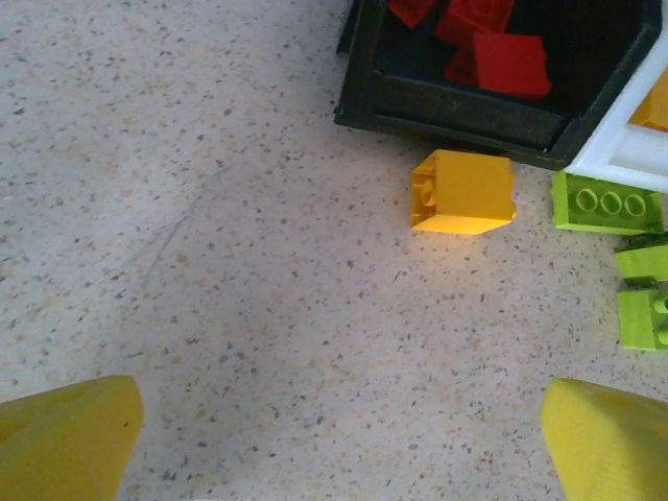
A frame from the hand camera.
Quick one, camera's view: which side of the green lego near <597, 206> is farther from the gripper, left or right? -> Right
If a reach ended at the yellow brick near <460, 190> instead of the green lego near <597, 206>, which way must the arm go to fix it, left or right? -> Right
If a hook dragged the yellow brick near <460, 190> horizontally until it reached the nearer side edge of the picture, would it move right or left? -> Right
